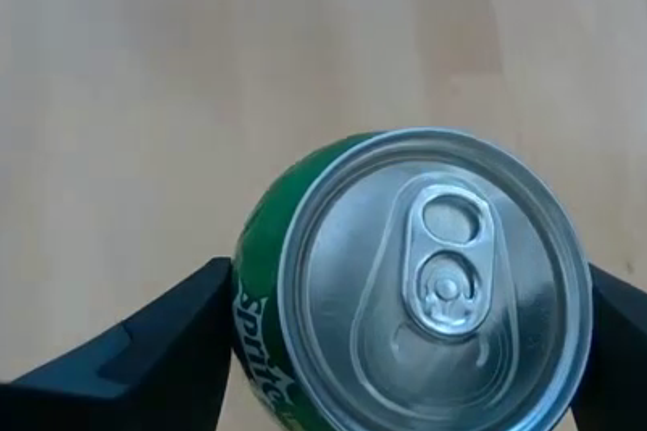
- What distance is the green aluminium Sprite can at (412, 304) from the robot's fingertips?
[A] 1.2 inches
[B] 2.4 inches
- A
